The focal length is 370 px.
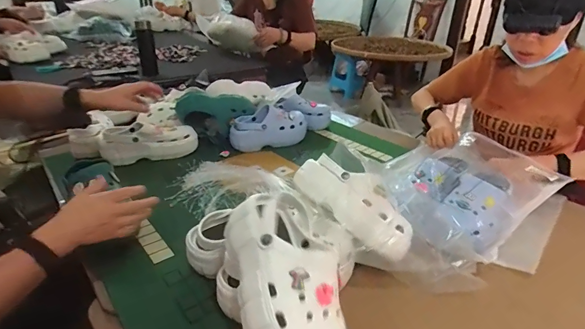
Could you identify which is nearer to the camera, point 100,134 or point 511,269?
point 511,269

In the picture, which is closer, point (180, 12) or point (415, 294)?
point (415, 294)

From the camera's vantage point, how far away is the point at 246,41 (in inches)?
67.75

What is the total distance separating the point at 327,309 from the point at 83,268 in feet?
1.390

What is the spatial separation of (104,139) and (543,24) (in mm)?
1044

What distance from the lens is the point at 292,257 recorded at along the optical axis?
475mm

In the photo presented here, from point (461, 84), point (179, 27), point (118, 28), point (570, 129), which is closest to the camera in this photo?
point (570, 129)

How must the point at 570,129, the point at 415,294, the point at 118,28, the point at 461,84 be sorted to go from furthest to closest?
the point at 118,28 > the point at 461,84 > the point at 570,129 > the point at 415,294

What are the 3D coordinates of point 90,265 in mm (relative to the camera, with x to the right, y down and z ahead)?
(-341, 171, 626)

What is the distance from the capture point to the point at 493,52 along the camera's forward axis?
1.006 meters

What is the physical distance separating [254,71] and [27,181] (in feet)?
3.296

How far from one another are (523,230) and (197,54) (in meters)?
1.524

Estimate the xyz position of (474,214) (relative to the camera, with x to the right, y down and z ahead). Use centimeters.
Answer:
(33.6, 9.2, 68.7)

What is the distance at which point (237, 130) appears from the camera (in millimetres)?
1069

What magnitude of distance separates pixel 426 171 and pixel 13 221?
2.684 ft

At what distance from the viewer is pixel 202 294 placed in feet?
1.994

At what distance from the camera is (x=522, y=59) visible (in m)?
0.891

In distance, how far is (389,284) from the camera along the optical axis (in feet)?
2.072

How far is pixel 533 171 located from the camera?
80.1 cm

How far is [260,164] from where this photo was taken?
1003 mm

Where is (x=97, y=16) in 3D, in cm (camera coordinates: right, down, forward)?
(-102.5, -78.0, 195.5)

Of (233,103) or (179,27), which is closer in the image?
(233,103)

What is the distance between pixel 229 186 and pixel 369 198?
366 mm
